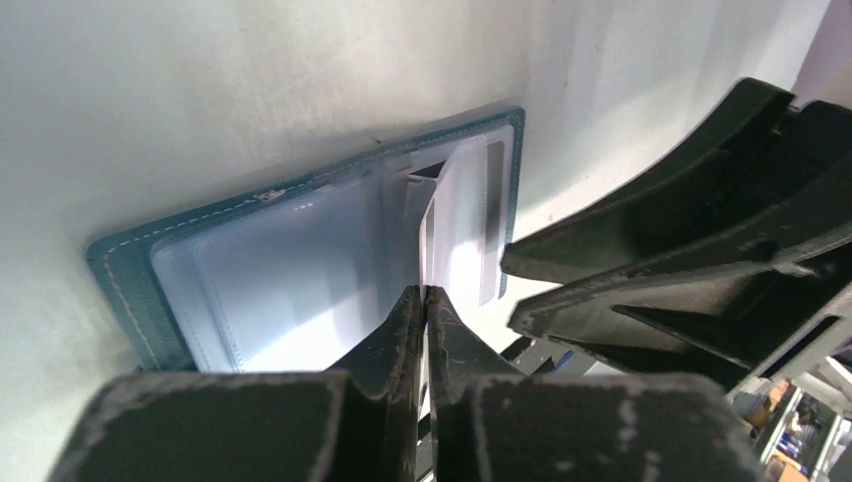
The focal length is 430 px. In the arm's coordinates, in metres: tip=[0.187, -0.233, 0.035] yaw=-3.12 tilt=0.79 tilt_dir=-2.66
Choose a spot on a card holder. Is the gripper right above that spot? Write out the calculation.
Card holder: pixel (255, 281)
Going straight down, the gripper lands at: (390, 270)
Offset right in the image ≈ -0.048 m
Offset up in the image ≈ 0.019 m, after correcting for the viewing angle (in raw pixels, the point is below the landing spot)
Image right, in the arm's axes = (cos(yaw), sin(yaw)) = (cos(-3.12), sin(-3.12)) = (-1.000, -0.022)
Image up, in the arm's axes = (-sin(yaw), cos(yaw)) = (0.022, -1.000)
Move = offset right × image right + offset up × image up = -0.048 × (-1.000, -0.022) + 0.019 × (0.022, -1.000) = (0.048, -0.018) m
Goal = tip + move = (0.187, -0.233) + (0.048, -0.018) = (0.235, -0.251) m
Length of the move = √(0.048² + (-0.018)²) = 0.051 m
Lined up (within 0.02 m)? 0.051 ≥ 0.02, so no
